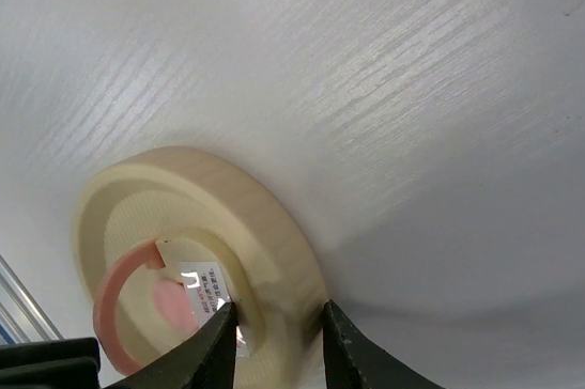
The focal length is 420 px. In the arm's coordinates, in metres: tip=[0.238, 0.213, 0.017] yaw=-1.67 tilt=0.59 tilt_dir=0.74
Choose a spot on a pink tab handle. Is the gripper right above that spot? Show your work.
Pink tab handle: pixel (147, 253)
Going straight down, the gripper lands at: (280, 311)
Offset right in the picture ≈ -0.053 m
Offset up in the picture ≈ 0.012 m
Picture right, in the arm's axes = (cos(yaw), sin(yaw)) = (cos(-1.67), sin(-1.67)) = (-0.099, -0.995)
Picture up, in the arm's axes = (-sin(yaw), cos(yaw)) = (0.995, -0.099)
Move = offset right · picture right + offset up · picture up = -0.053 · (-0.099, -0.995) + 0.012 · (0.995, -0.099) = (0.017, 0.052) m
Target = tip + move = (0.238, 0.213) + (0.017, 0.052) = (0.255, 0.265) m
Length of the move = √(0.017² + 0.052²) = 0.055 m
Lined up (within 0.02 m)? 0.055 ≥ 0.02, so no
